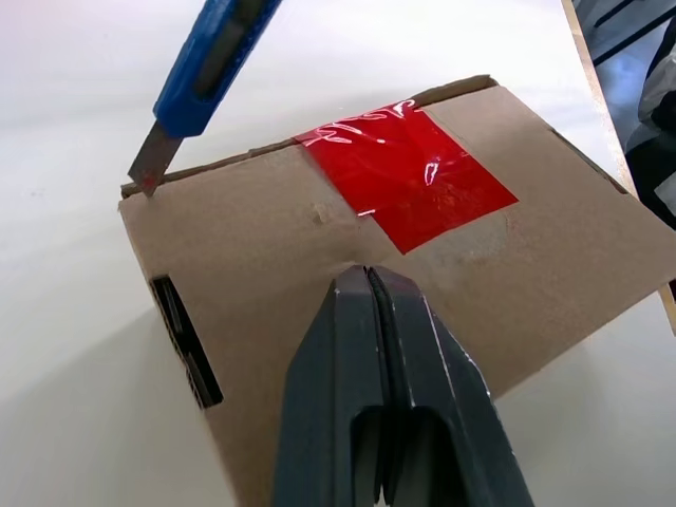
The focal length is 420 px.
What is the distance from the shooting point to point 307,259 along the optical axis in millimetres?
107

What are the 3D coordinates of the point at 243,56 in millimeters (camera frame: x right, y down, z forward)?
(-19, -39, 82)

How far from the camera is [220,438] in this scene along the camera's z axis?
0.268ft

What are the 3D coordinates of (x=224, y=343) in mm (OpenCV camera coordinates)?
(-25, 20, 91)

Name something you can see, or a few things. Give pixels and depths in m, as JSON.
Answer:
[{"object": "box", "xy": [265, 265], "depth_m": 0.104}, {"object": "blue cutter", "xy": [206, 63], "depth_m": 0.082}, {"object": "red tape", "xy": [412, 174], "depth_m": 0.126}]

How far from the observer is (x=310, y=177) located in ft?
0.402

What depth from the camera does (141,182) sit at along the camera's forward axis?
112 mm

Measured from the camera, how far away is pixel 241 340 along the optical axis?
3.60 inches

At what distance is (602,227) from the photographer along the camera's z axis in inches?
4.69

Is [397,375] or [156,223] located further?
[156,223]

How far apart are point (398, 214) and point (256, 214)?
0.040m

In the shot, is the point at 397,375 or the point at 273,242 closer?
the point at 397,375

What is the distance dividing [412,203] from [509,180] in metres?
0.033

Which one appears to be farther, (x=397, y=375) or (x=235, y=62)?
(x=235, y=62)

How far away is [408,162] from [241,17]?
0.221 feet

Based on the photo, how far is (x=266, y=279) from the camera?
0.333 ft

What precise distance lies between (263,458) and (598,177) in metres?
0.128

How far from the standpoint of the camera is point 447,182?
0.126 metres
